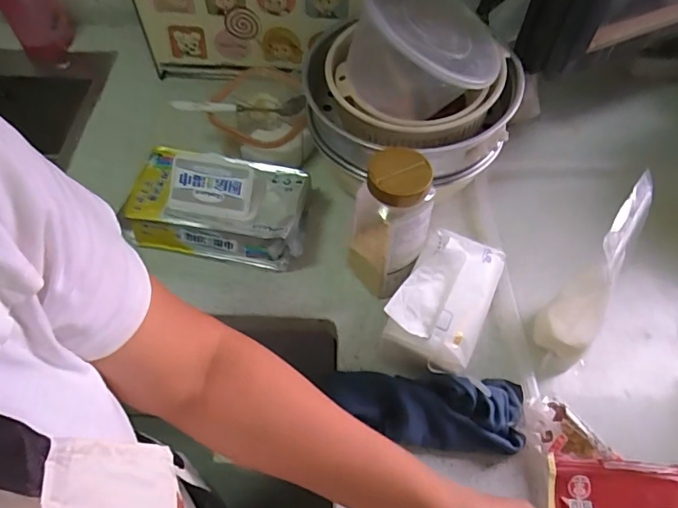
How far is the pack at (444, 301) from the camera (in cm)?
53.9
